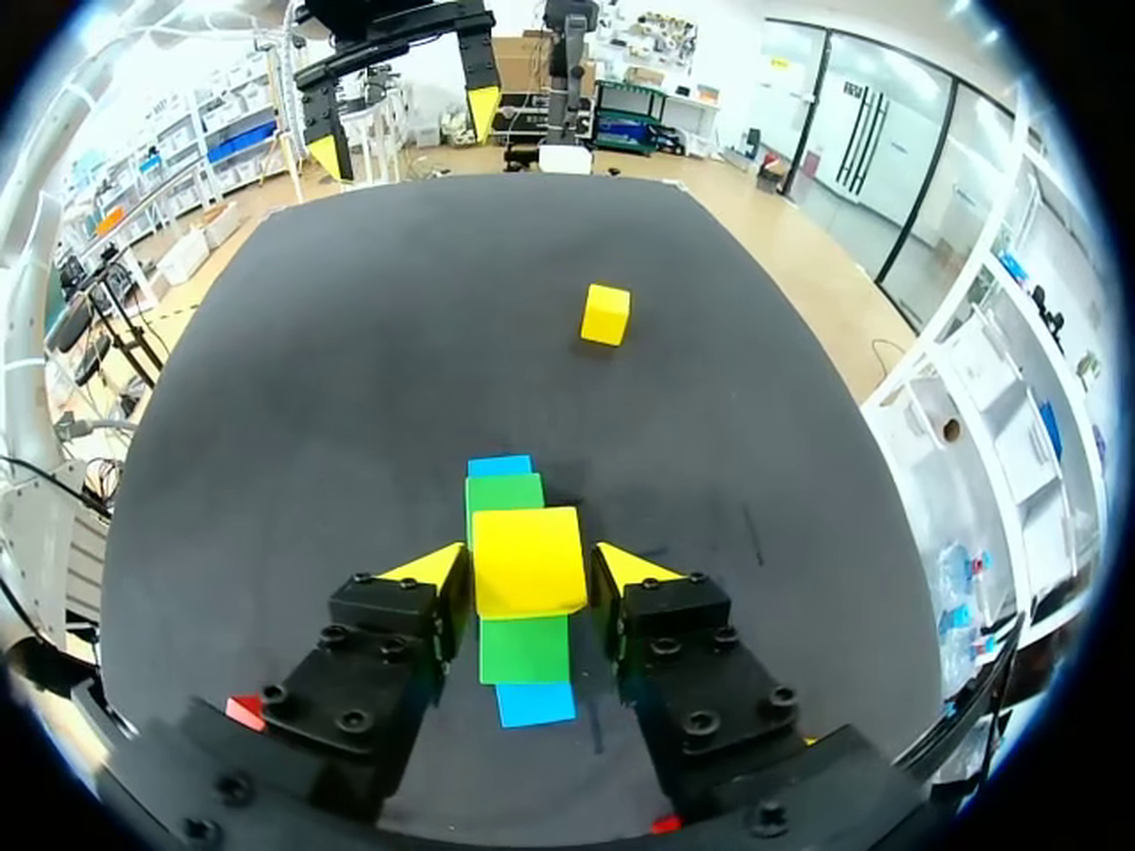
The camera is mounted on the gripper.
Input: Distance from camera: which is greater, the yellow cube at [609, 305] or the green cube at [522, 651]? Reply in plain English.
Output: The yellow cube, by depth.
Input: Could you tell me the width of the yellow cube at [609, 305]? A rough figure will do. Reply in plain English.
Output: 0.03 metres
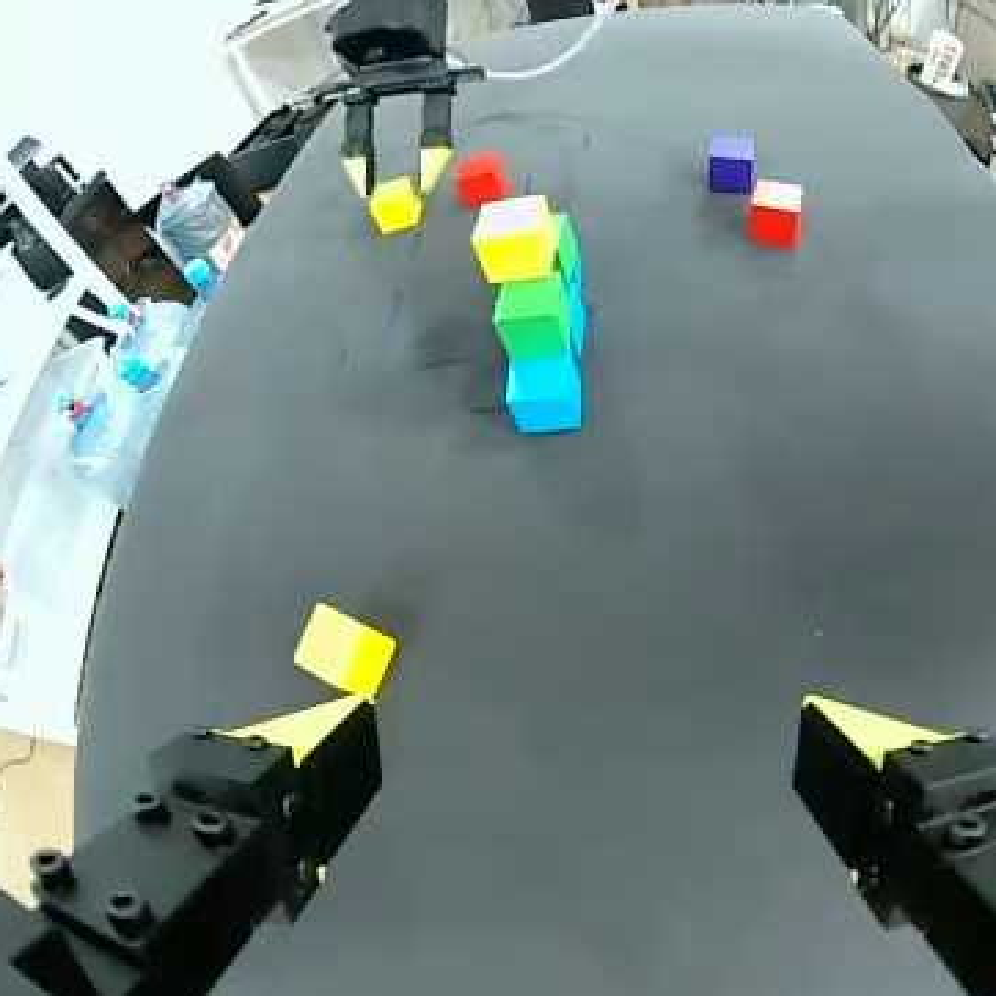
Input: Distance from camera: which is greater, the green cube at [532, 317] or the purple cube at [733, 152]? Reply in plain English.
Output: The purple cube, by depth.
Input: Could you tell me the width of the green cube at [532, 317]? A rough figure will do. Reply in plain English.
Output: 0.03 metres
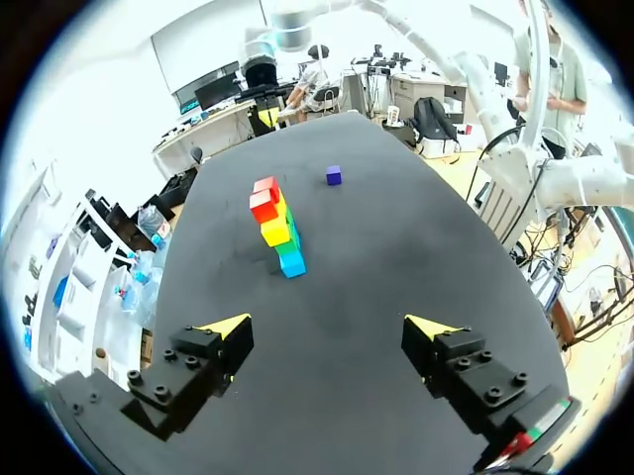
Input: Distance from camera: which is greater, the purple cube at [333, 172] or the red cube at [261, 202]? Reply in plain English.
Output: The purple cube, by depth.
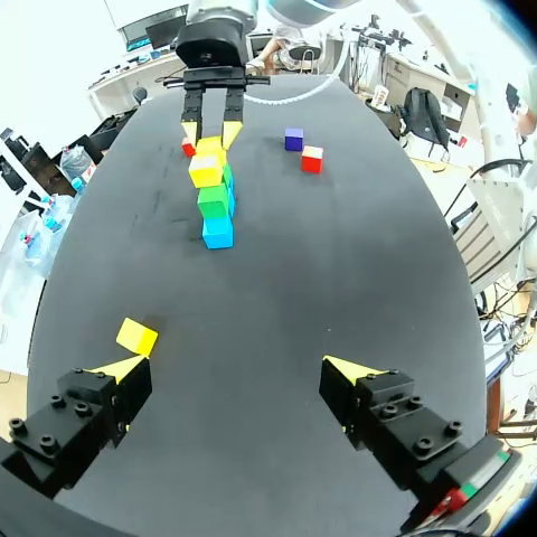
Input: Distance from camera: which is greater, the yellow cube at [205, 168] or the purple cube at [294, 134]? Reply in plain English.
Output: The purple cube, by depth.
